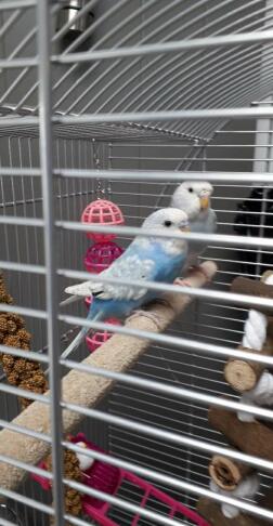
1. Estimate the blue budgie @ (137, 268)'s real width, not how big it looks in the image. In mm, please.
45 mm
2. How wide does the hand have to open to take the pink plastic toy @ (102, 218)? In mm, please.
37 mm
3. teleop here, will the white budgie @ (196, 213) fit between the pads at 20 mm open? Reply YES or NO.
NO
